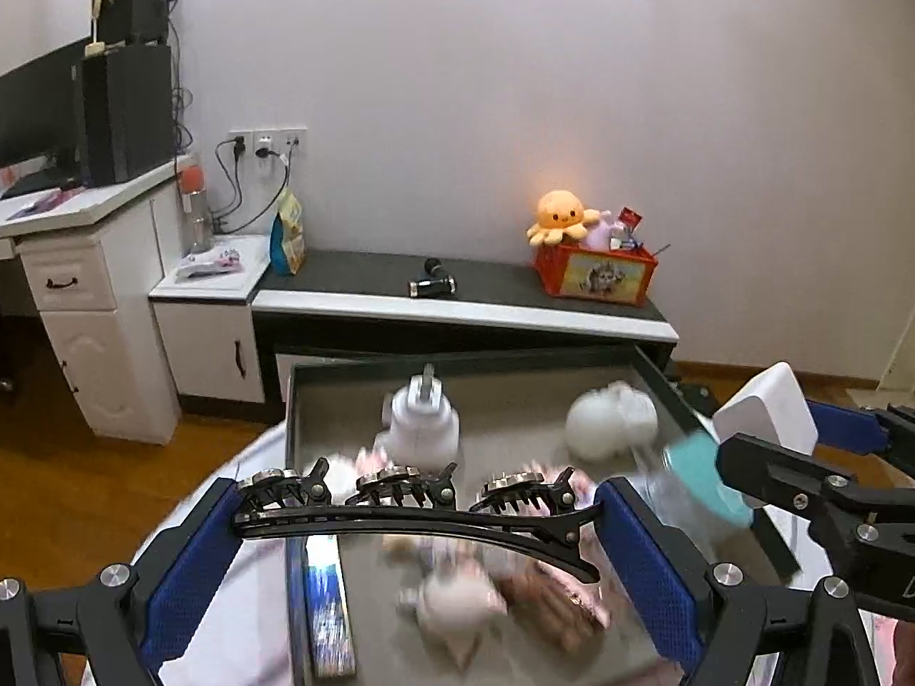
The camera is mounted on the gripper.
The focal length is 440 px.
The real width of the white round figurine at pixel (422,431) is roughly 0.051 m.
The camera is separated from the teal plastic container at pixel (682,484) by 0.209 m.
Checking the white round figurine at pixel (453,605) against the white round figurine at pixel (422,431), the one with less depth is the white round figurine at pixel (453,605).
